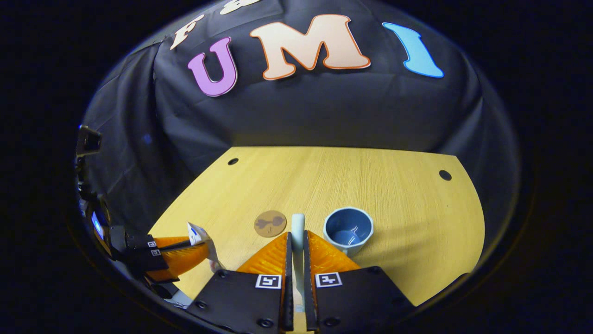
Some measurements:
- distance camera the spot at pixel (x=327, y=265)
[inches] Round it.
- approx. 3 in
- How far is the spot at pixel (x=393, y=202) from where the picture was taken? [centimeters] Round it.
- approx. 32 cm
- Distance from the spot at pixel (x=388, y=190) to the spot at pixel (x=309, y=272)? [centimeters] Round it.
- approx. 38 cm
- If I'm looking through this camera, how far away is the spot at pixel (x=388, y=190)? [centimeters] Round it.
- approx. 36 cm
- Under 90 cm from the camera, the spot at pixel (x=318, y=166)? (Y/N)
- Y
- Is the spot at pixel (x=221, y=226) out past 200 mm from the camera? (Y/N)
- Y
